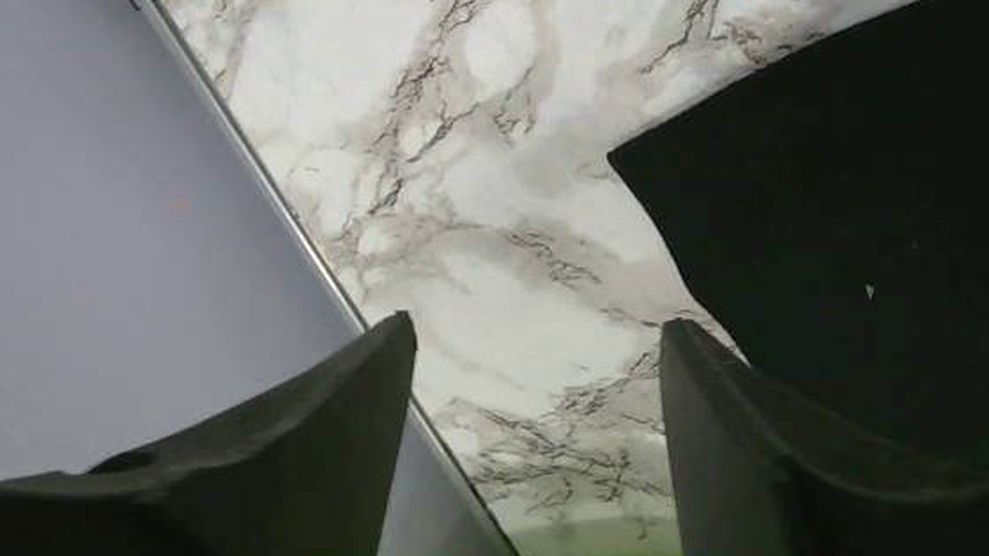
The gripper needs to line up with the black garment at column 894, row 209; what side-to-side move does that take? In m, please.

right 0.098 m

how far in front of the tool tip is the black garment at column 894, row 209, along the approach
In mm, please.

about 52 mm

